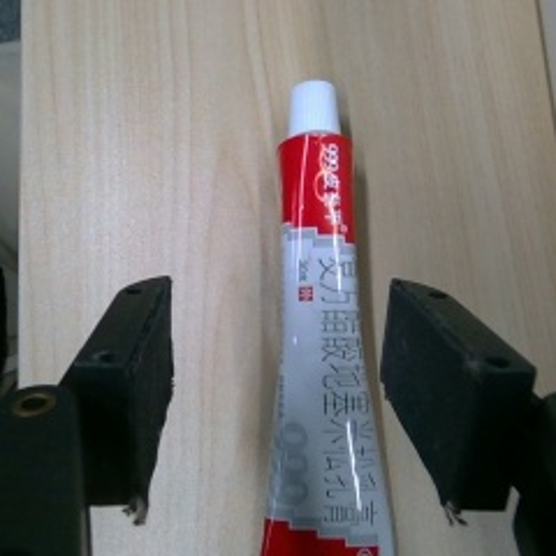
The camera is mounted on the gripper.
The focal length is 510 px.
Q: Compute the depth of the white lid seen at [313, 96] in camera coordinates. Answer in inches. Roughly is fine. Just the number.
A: 6
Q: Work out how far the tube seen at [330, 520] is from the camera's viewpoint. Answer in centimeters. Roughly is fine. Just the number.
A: 12
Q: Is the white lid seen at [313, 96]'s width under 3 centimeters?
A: Yes.
